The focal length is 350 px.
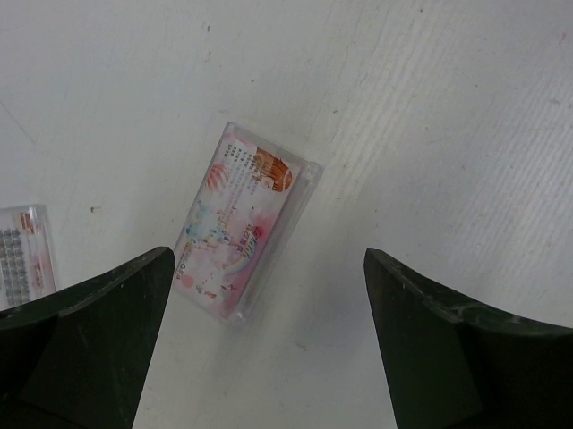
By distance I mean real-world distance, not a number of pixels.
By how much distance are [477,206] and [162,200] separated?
19.5 cm

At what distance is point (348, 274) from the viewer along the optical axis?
21.1cm

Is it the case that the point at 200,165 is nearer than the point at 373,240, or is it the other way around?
the point at 373,240

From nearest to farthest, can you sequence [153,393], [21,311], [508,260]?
[21,311]
[508,260]
[153,393]

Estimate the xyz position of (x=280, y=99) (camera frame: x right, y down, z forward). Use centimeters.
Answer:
(0.1, -7.1, 21.2)

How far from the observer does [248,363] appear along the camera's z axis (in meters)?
0.237

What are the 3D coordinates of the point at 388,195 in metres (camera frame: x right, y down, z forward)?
(0.062, -0.013, 0.200)

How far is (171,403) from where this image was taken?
10.22 inches

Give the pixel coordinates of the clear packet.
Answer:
(246, 222)

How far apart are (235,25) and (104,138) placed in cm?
12.2

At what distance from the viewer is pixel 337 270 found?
0.213m

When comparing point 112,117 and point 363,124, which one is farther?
point 112,117

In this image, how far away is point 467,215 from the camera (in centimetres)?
18.9

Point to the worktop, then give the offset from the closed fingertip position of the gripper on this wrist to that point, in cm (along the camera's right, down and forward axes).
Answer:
(430, 107), offset (8.7, -7.6, 3.9)

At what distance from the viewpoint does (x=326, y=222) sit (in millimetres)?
212

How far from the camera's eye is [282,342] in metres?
0.228

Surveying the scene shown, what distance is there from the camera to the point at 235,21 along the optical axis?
0.704 ft

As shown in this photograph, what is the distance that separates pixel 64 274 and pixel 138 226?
83 millimetres

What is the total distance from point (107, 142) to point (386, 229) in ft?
0.658
